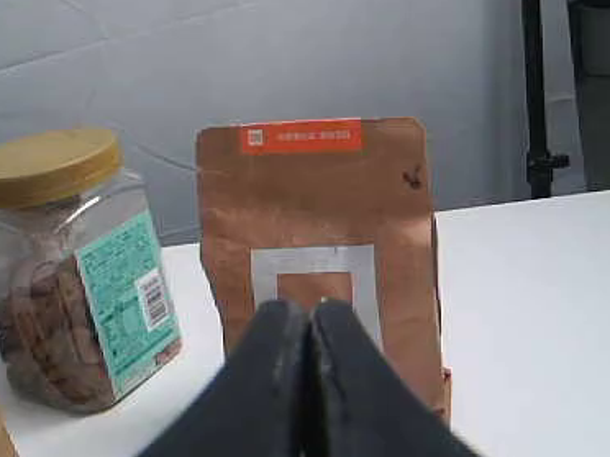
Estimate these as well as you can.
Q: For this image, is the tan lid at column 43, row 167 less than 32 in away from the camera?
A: yes
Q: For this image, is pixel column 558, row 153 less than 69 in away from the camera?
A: yes
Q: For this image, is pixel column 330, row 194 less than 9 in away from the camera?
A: no
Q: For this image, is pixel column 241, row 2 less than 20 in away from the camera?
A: no
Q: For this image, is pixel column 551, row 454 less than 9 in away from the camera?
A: no
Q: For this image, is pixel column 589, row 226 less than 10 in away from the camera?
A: no
